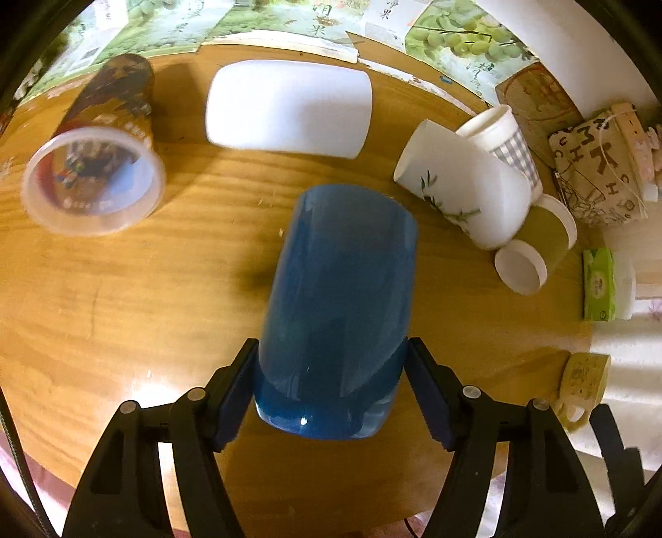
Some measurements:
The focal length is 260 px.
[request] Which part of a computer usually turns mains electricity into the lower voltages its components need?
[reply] The power supply unit
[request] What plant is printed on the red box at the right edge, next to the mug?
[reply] The box near the mug at the right edge is green, not red, and no plant can be clearly made out on it.
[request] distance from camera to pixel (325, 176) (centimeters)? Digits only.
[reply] 16.3
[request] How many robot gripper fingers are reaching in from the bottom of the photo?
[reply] Two black gripper fingers are reaching in.
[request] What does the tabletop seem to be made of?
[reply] The tabletop seems to be made of wood.
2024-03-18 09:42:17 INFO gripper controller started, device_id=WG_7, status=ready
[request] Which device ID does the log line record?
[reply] The log line records the device ID WG_7.
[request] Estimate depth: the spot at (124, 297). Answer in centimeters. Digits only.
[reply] 12.2
